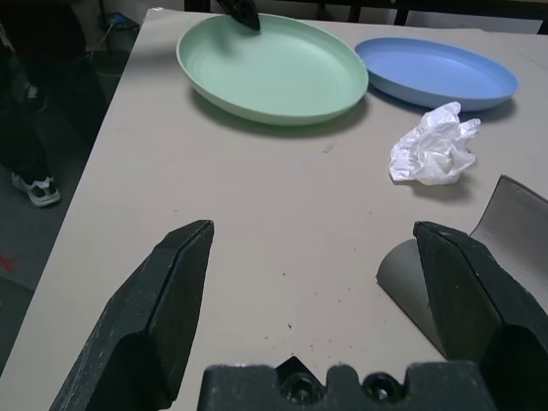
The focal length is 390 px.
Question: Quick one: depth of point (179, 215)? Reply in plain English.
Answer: From the lens, point (179, 215) is about 0.238 m away.

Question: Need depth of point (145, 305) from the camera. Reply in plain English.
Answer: Point (145, 305) appears at a camera distance of 0.083 m.

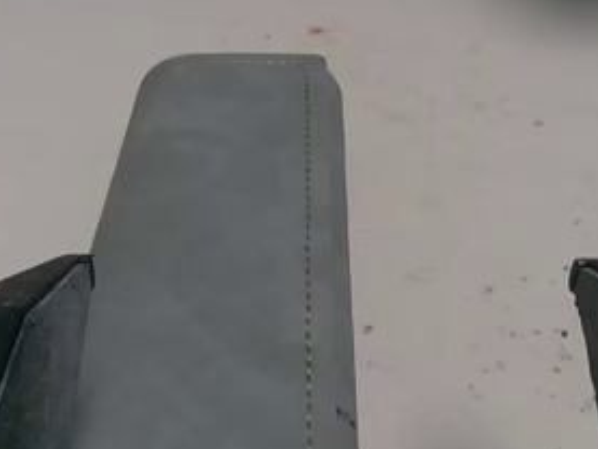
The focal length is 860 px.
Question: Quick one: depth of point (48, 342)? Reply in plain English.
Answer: From the lens, point (48, 342) is about 0.102 m away.

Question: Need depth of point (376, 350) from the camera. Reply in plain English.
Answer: Point (376, 350) appears at a camera distance of 0.190 m.

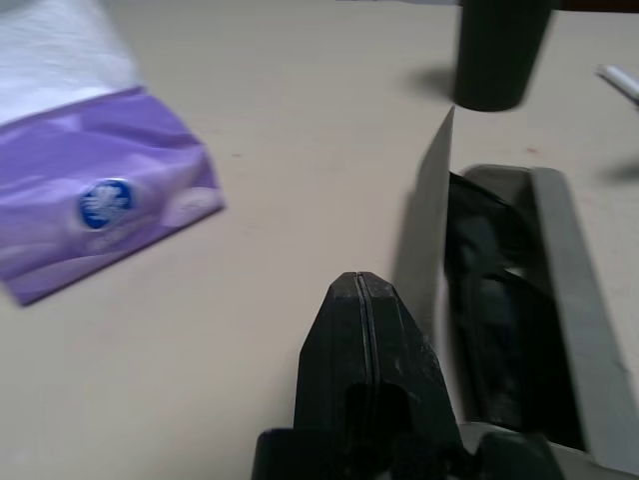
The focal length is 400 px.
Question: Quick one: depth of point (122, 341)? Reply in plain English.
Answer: From the lens, point (122, 341) is about 0.174 m away.

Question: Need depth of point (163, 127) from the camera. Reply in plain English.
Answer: Point (163, 127) appears at a camera distance of 0.205 m.

